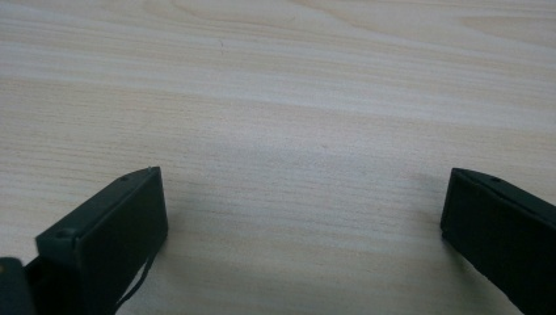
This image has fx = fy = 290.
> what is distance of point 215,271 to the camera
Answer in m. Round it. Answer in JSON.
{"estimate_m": 0.10}
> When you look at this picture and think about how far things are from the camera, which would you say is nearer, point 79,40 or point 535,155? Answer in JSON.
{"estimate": "point 535,155"}
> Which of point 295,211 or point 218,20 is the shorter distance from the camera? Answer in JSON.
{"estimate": "point 295,211"}
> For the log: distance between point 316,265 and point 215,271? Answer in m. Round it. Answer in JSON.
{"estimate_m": 0.04}
